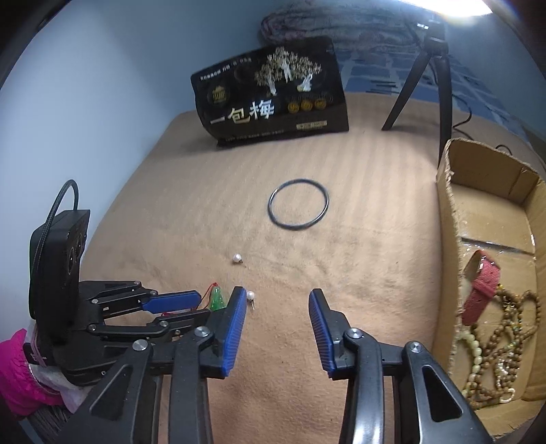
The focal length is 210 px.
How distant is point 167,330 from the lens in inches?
5.34

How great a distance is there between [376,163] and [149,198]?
1.297ft

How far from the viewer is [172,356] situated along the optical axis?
66 mm

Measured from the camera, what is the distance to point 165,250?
0.884 ft

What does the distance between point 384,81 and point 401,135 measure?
295 millimetres

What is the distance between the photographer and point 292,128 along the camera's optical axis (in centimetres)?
29.4

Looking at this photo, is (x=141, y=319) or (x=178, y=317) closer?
(x=178, y=317)

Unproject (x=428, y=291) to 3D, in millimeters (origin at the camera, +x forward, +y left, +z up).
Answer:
(145, -136, -48)

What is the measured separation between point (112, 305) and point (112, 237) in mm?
285

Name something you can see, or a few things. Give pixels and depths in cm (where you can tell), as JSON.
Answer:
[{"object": "cardboard box", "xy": [446, 218], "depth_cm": 13.9}, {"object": "tripod", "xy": [445, 85]}, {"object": "pendant", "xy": [217, 300], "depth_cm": 20.4}, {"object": "red watch strap", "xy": [479, 286]}, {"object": "black snack bag", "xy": [273, 95], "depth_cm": 25.9}]

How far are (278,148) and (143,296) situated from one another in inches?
10.73

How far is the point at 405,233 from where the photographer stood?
0.590 feet

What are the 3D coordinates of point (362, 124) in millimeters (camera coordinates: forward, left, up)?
(284, -142, 183)

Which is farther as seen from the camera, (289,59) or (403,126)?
(403,126)

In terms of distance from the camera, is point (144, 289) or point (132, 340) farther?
point (144, 289)

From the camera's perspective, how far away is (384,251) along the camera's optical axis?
0.588 feet

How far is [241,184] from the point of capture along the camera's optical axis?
0.938ft

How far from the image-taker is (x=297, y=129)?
11.51 inches
